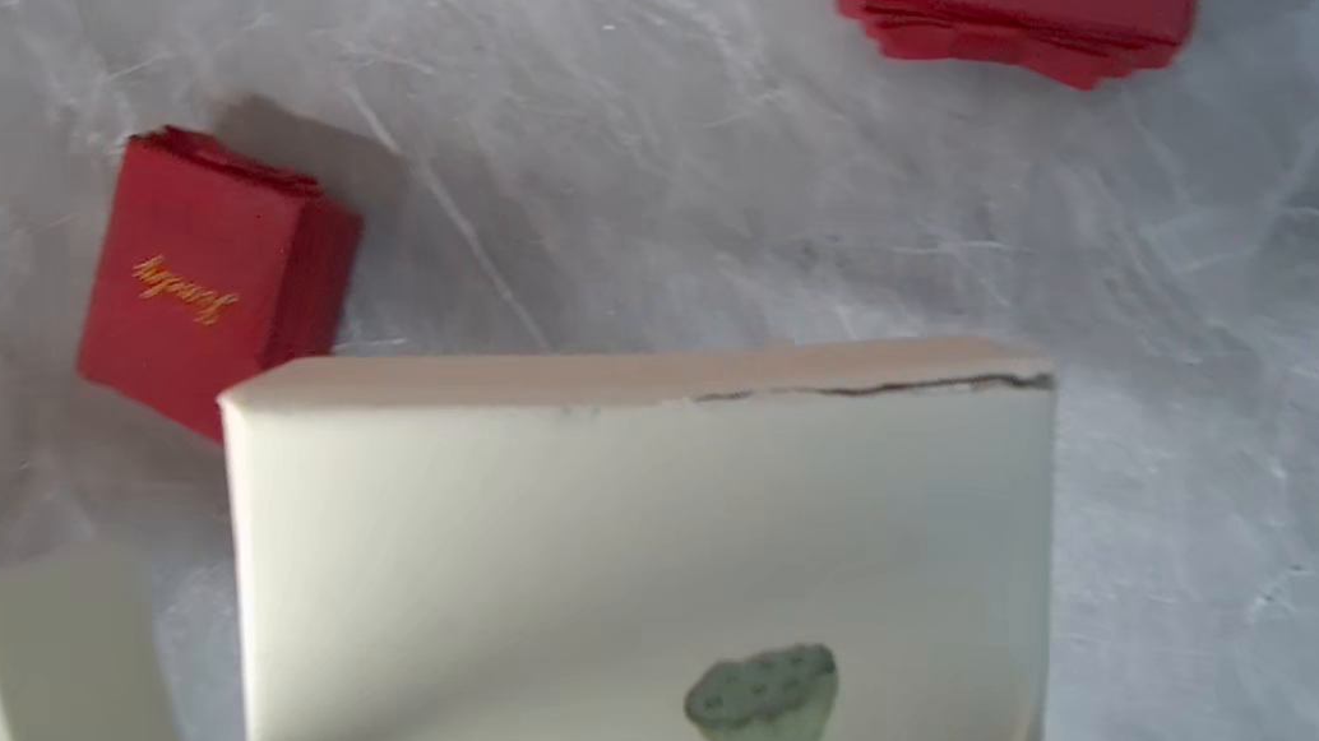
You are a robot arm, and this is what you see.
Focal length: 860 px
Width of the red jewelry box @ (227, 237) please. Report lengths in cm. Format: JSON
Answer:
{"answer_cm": 8.8}
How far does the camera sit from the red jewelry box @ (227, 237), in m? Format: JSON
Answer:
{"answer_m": 0.291}
